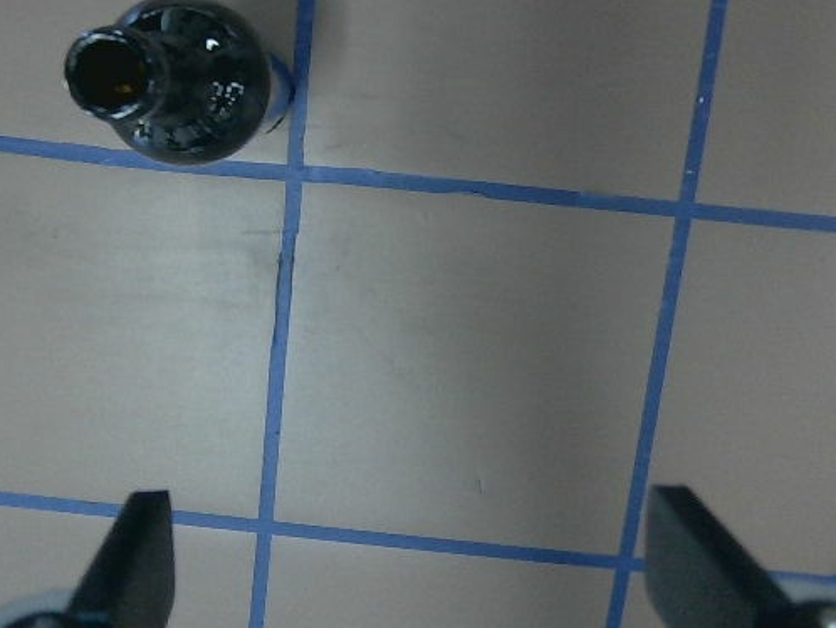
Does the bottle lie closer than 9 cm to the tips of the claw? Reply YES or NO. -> NO
